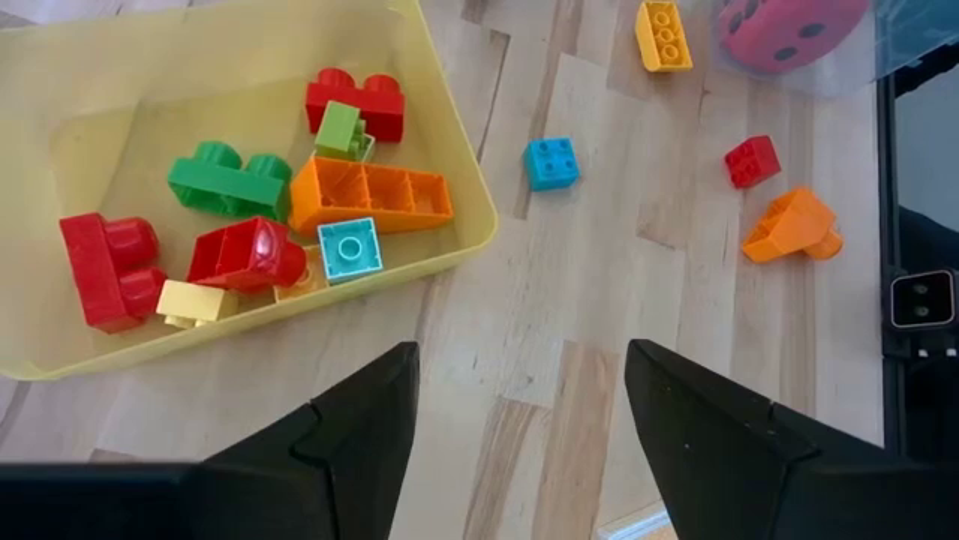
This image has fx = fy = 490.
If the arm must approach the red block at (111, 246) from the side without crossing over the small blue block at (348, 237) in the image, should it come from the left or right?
Left

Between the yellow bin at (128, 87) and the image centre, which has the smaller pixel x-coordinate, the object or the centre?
The object

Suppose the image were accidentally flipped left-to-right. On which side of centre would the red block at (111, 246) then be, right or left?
Right

